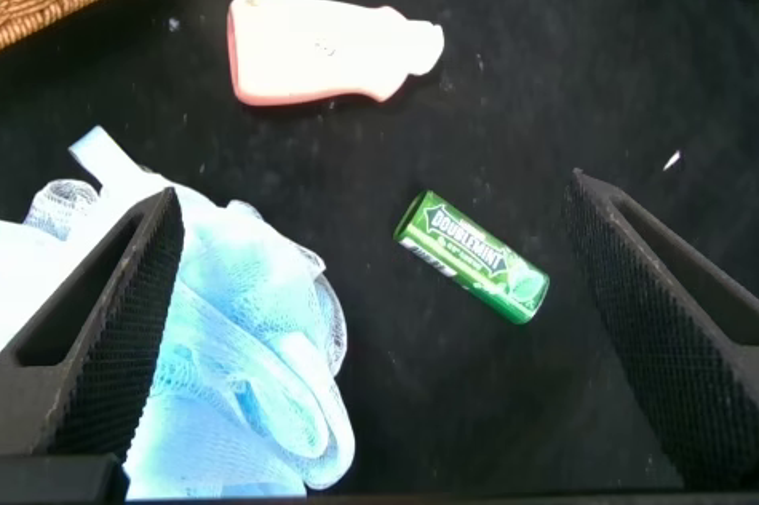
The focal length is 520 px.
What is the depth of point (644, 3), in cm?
36.2
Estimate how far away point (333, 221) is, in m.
0.26
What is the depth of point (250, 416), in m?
0.14
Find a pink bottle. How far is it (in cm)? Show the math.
Location: (309, 50)
Endpoints: (335, 2), (335, 96)
Span in the image = 96 - 2 = 94 px
Real span ≈ 4.7 cm
Depth = focal length × real span / span in the image = 520 × 4.7 / 94 = 26.0 cm
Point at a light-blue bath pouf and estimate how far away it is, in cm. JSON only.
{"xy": [229, 345], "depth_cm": 13.4}
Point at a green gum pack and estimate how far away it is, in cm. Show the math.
Location: (473, 258)
Endpoints: (407, 211), (541, 304)
Span in the image = √((541 - 407)² + (304 - 211)²) = 163 px
Real span ≈ 8.3 cm
Depth = focal length × real span / span in the image = 520 × 8.3 / 163 = 26.5 cm
